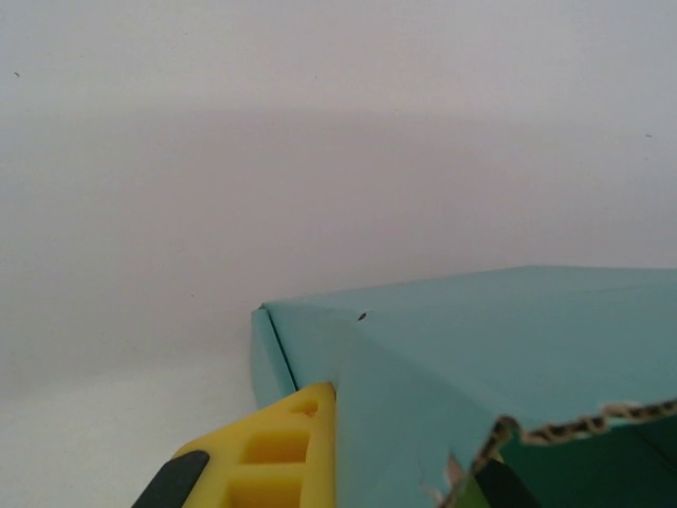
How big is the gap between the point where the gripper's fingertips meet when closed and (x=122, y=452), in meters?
0.11

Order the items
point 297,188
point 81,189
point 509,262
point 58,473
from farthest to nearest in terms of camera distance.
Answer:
1. point 509,262
2. point 297,188
3. point 81,189
4. point 58,473

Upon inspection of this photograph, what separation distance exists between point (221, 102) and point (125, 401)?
0.14m

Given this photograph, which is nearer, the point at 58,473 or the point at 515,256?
the point at 58,473

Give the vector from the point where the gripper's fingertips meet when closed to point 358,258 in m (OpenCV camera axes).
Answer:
(0.010, -0.032, 0.114)

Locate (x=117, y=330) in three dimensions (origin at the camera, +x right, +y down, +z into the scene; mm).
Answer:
(-87, 31, 166)

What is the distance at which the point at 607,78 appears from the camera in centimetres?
31.3

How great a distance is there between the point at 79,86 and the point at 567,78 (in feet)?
1.02

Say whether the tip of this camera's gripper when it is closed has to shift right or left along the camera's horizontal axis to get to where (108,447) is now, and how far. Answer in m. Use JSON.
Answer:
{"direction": "left", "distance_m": 0.087}

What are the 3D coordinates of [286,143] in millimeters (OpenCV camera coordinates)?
(-25, -57, 214)

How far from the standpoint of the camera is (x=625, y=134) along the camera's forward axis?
300 mm

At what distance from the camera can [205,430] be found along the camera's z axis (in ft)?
0.54

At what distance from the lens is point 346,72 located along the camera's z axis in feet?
0.79

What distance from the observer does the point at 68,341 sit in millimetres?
160

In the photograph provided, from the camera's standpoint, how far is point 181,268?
0.592 feet

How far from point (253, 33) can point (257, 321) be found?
0.16 m

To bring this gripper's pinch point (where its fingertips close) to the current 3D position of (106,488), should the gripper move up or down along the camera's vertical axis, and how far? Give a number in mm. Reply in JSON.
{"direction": "down", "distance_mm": 51}

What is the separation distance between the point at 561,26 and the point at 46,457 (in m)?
0.41

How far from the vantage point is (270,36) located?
23.1cm

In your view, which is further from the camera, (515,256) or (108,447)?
(515,256)

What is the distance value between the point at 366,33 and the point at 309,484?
259 millimetres

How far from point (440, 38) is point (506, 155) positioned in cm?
8.9

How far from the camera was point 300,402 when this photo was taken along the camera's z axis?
8.1 centimetres

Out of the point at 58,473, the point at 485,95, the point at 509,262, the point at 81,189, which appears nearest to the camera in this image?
the point at 58,473

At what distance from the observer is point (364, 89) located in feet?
0.79

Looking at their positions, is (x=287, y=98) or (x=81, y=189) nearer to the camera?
(x=81, y=189)

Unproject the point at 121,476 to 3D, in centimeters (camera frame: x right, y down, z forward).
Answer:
(-7.9, 8.2, 15.2)
